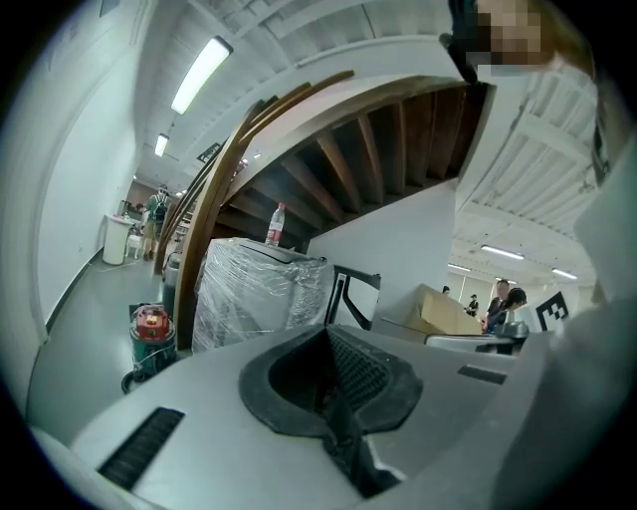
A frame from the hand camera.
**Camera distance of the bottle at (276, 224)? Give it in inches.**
28.4 in

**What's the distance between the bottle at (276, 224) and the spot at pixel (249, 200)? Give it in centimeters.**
69.1 cm

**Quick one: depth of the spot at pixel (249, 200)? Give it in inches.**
46.9 in

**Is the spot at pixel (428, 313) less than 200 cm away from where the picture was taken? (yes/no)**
Yes

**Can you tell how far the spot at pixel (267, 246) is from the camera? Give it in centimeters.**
64.7 cm

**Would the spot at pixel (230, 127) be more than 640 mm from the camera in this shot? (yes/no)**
Yes

